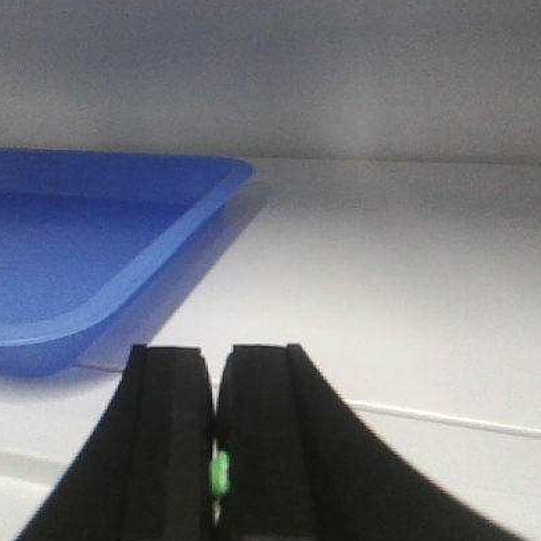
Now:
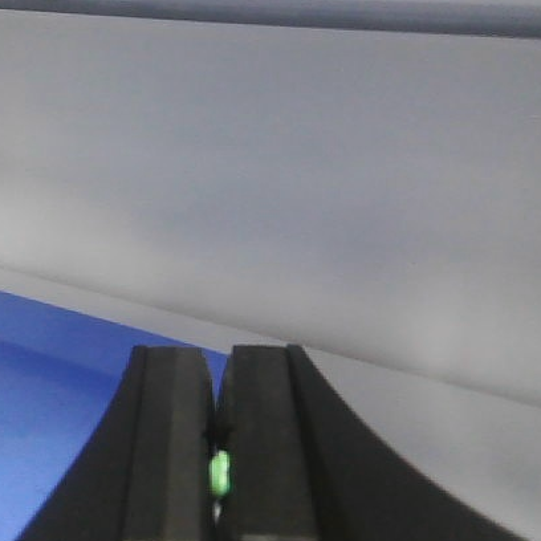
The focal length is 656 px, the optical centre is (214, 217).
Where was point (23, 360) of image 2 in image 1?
out of view
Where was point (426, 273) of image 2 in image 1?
[340, 61]
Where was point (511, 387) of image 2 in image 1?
[428, 152]
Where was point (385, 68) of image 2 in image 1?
out of view
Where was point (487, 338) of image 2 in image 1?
[402, 111]
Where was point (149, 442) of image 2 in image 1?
on the gripper
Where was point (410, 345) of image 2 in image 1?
[335, 133]
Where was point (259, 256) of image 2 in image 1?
[184, 80]
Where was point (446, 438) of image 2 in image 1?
[371, 191]
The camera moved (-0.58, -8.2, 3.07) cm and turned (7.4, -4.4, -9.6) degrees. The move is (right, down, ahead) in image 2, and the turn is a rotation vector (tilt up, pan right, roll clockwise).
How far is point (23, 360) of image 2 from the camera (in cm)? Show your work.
In image 1: out of view, so can't triangulate
Depth ≈ 48.1 cm
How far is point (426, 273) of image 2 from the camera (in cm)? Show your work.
In image 1: (340, 61)
Lens distortion: small
Corrected for the turn = (340, 61) rotated by (-7.4, 4.4, 9.6) degrees = (407, 173)
Shift in y = 173 − 273 = -100 px
Pixels from centre = 173 − 217 = -44 px
Depth = (focal length × move down − pixels from centre × move ahead) ÷ shift = (656 × (-8.2) − (-44) × 3.07) ÷ (-100) = (-5379.2 − (-135.08)) ÷ (-100) = -5244.12 ÷ (-100) = 52.4 cm
